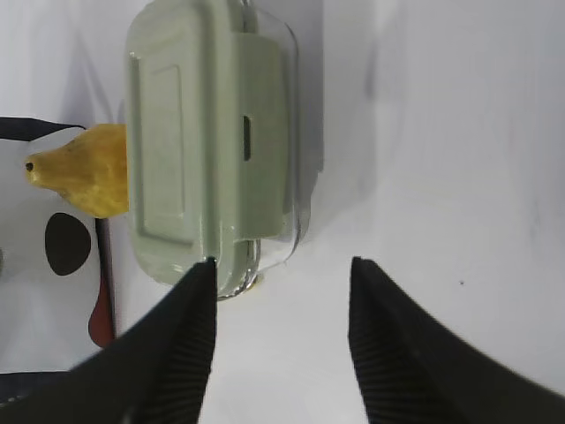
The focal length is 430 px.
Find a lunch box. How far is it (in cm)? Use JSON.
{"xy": [207, 142], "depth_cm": 18.4}
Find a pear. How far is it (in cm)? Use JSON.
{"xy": [84, 172], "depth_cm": 30.3}
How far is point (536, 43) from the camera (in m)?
0.147
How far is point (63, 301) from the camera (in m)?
0.360
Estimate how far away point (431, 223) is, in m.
0.177
